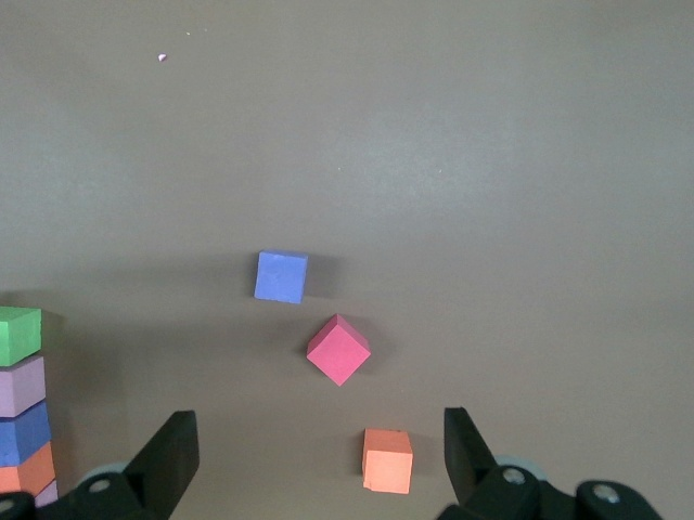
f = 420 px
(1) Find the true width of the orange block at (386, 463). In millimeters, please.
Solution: About 65 mm, judging by the image.
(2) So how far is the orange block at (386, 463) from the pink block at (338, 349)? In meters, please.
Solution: Roughly 0.172 m in a straight line.
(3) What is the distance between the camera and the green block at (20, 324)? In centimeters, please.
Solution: I'd say 54.3 cm.
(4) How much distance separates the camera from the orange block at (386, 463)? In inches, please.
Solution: It's 22.0 in away.
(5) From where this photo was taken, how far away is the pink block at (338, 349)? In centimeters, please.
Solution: I'd estimate 53.4 cm.
